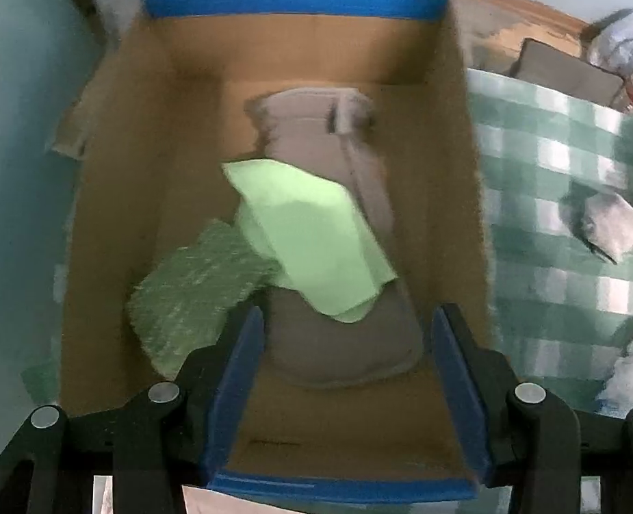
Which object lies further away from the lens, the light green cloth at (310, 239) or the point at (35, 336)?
I think the point at (35, 336).
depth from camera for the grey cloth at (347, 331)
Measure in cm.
Somewhere near 27.5 cm.
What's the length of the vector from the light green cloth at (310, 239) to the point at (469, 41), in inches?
Looks like 47.3 in.
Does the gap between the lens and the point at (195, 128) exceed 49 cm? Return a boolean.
False
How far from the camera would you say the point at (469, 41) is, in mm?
It's about 1139 mm away.
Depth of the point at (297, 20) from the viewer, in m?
About 0.267 m.
